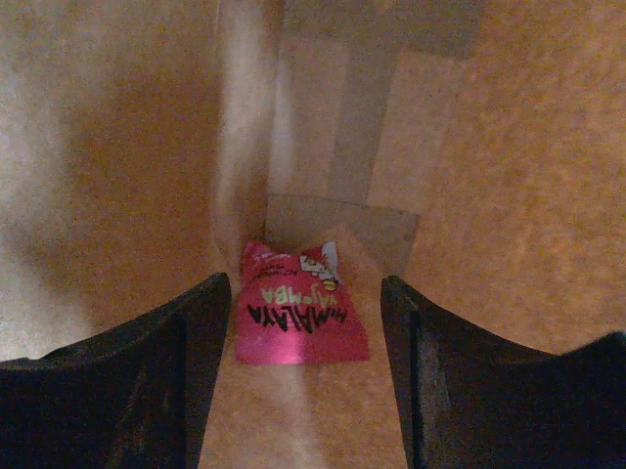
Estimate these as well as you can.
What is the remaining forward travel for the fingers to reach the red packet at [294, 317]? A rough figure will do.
3 cm.
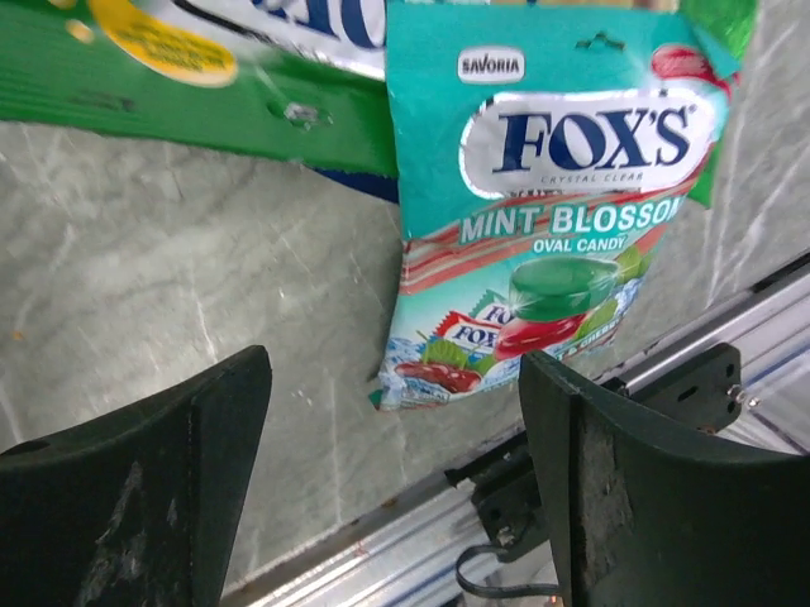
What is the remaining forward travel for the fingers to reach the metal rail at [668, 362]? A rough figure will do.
9 cm.
